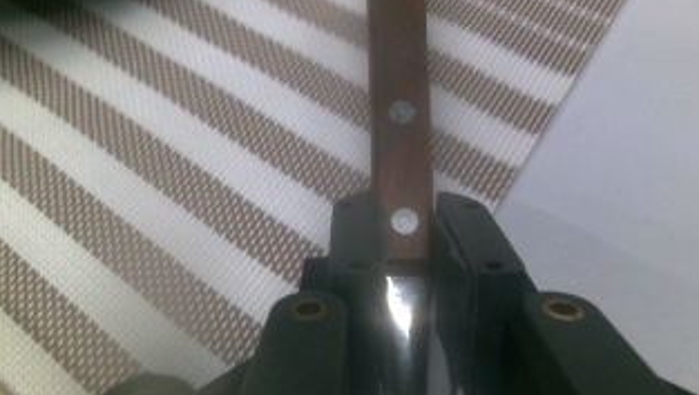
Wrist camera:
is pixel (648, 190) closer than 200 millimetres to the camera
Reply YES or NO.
YES
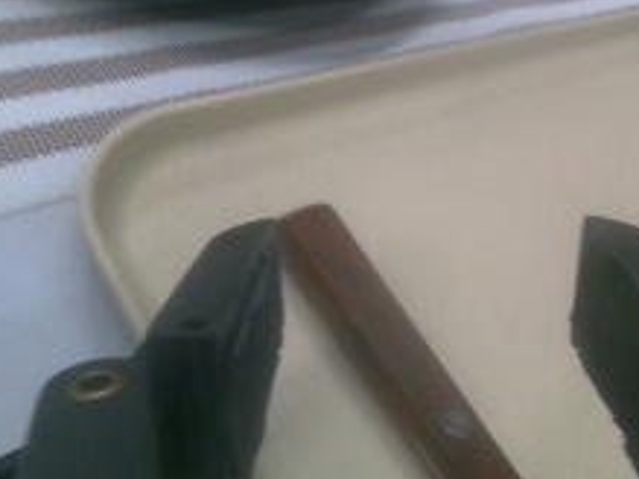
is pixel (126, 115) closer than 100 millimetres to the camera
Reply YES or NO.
NO
